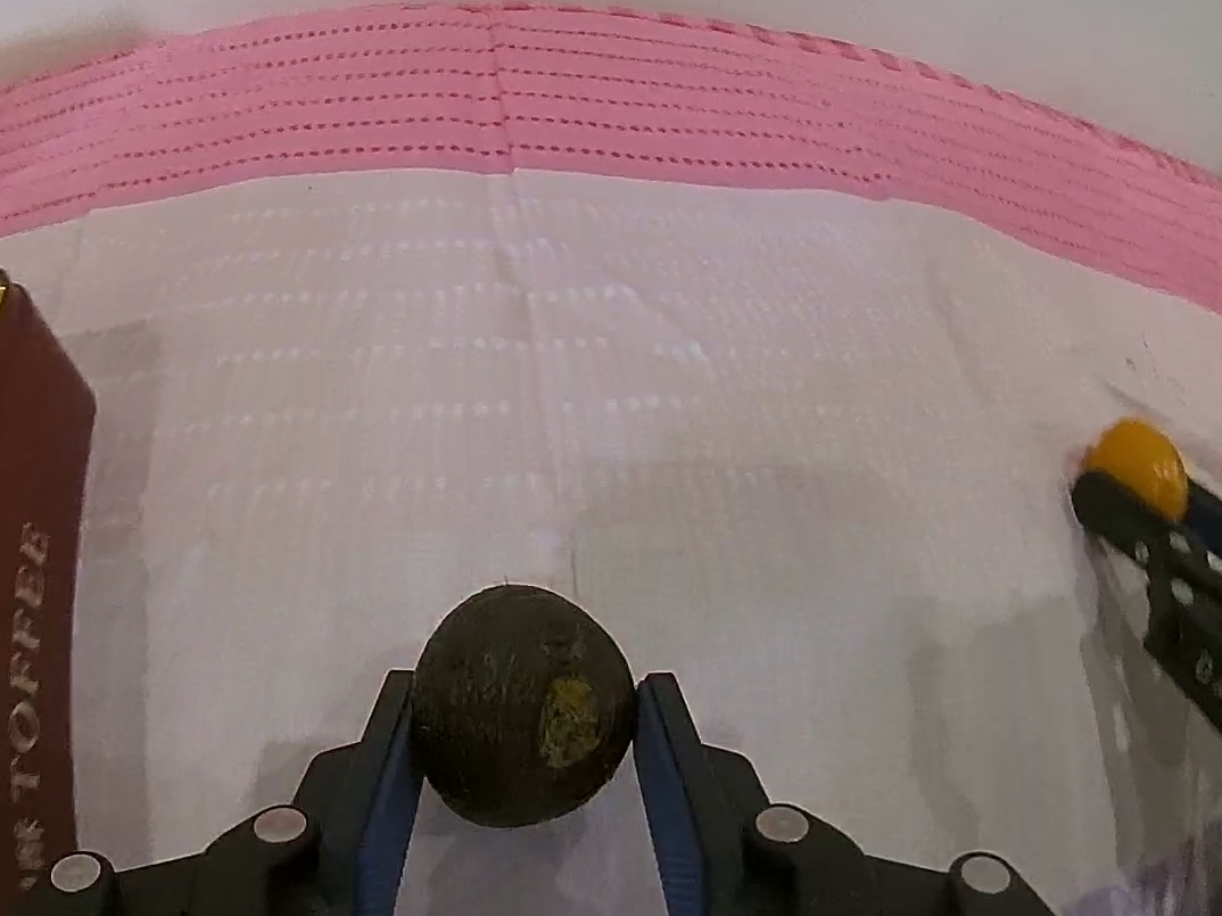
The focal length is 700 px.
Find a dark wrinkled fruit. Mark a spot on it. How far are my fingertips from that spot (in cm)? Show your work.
Where the fingertips would meet: pixel (530, 694), depth: about 13.1 cm
Dark wrinkled fruit: pixel (521, 692), depth: about 9.8 cm
Forward = object depth - fingertip depth = 9.8 - 13.1 = -3.3 cm
Right of the fingertips: about -0.1 cm
Down from the fingertips: about -0.9 cm
Straight-line distance = sqrt(forward^2 + right^2 + down^2) = sqrt((-3.3)^2 + (-0.1)^2 + (-0.9)^2) = 3.4 cm
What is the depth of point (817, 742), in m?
0.138
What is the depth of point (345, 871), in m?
0.070
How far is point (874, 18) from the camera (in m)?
0.281
